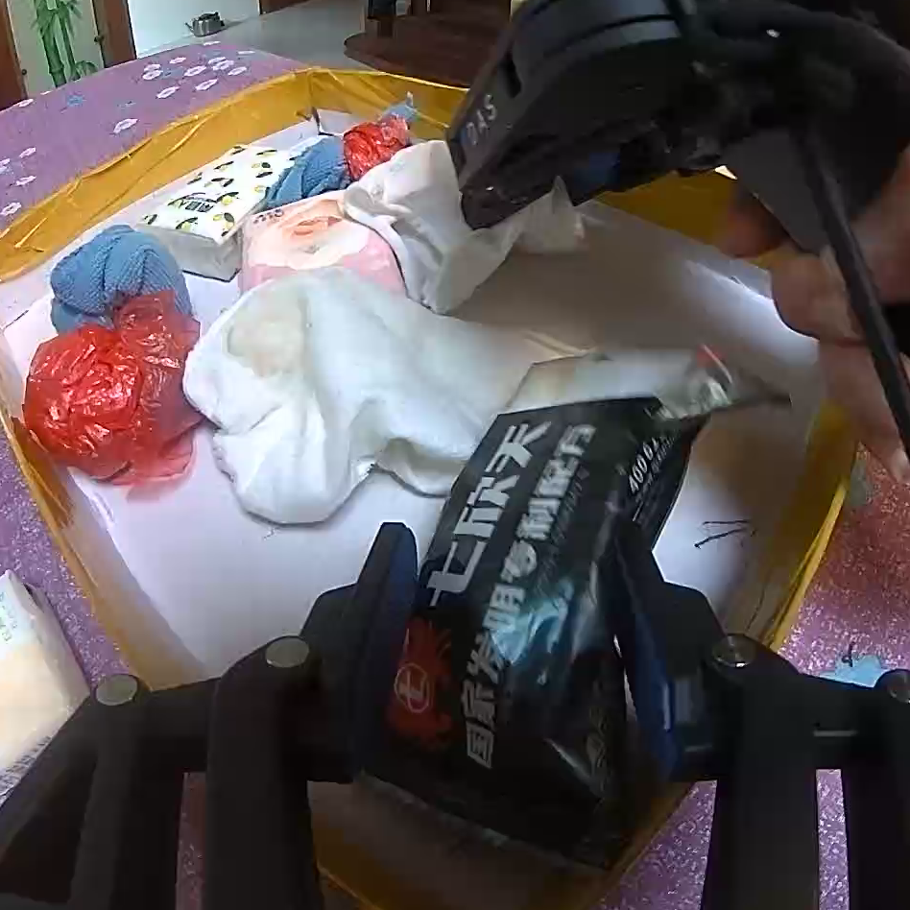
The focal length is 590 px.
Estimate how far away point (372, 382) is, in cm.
14.5
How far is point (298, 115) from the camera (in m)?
0.296
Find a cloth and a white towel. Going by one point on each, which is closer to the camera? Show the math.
Cloth: pixel (323, 376), depth ≈ 14.8 cm
White towel: pixel (408, 199), depth ≈ 19.6 cm
Compare the depths: 14.8 < 19.6
Answer: cloth
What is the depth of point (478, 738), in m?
0.088
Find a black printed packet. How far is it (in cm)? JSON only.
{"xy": [504, 723], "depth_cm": 8.7}
